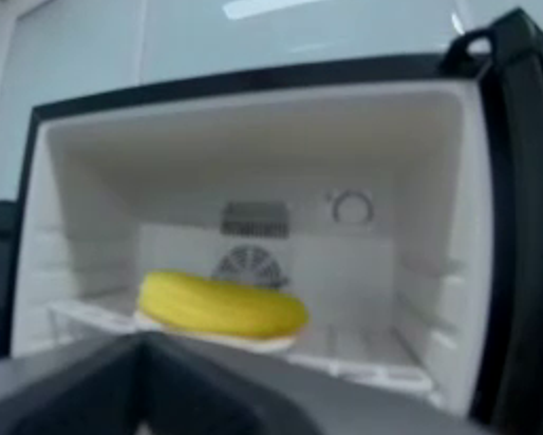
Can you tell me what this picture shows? An open white freezer or fridge compartment with a yellow, corn-like object on its shelf, seen past the dark gripper of a robot or hand-held tool.
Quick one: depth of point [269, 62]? about 0.910 metres
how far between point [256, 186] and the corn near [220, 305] about 0.185 metres
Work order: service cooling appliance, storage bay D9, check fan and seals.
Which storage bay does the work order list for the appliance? The work order lists storage bay D9.
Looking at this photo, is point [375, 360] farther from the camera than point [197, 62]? no
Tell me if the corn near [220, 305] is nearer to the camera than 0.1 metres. no
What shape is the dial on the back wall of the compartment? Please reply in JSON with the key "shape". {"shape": "round"}
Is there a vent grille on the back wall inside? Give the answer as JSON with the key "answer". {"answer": "yes"}
